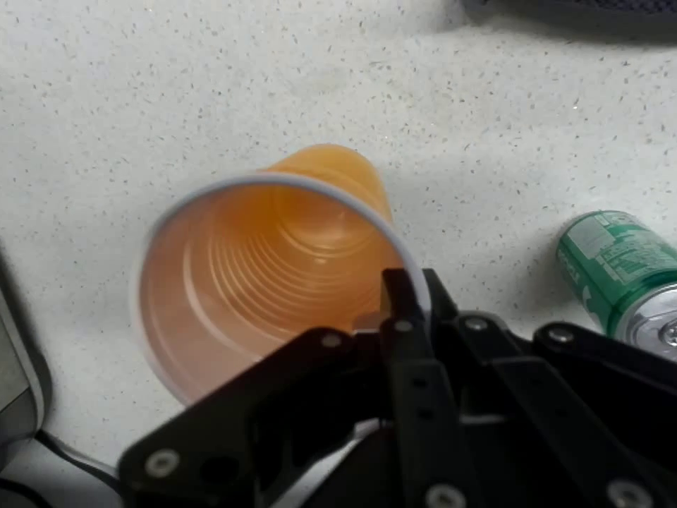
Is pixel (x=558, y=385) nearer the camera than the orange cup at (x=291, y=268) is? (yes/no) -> yes
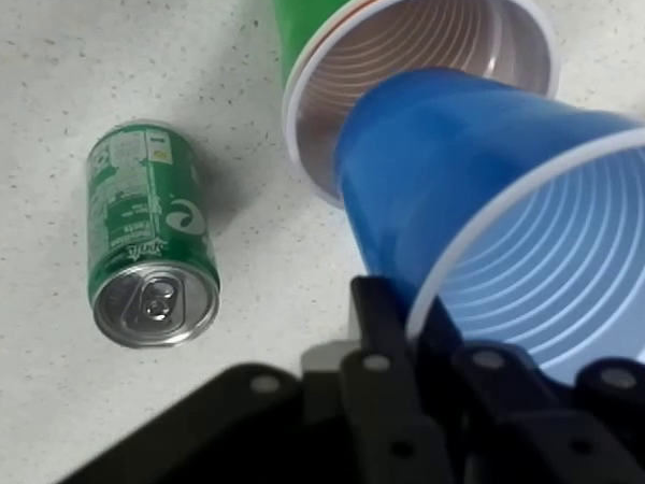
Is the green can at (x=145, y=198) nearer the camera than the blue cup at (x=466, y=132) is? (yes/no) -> no
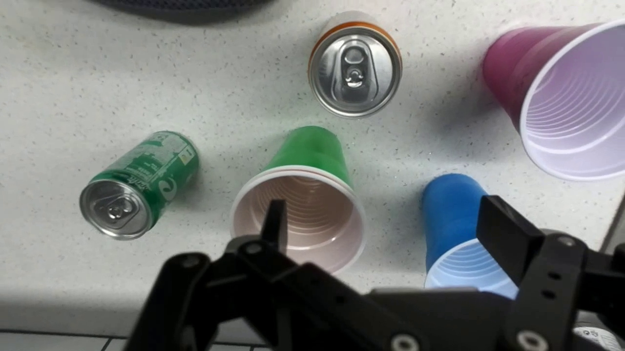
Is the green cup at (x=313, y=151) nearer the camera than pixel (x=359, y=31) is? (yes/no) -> no
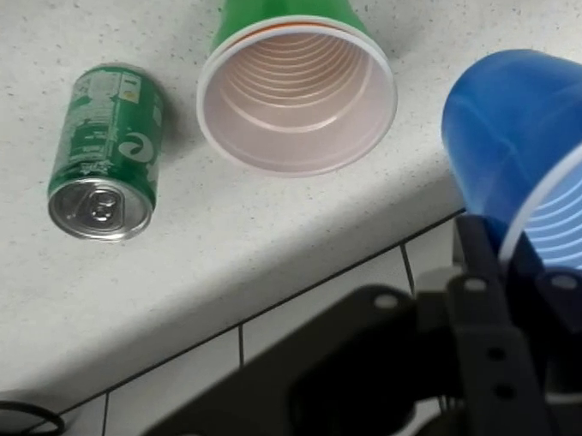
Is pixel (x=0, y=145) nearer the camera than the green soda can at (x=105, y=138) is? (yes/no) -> no
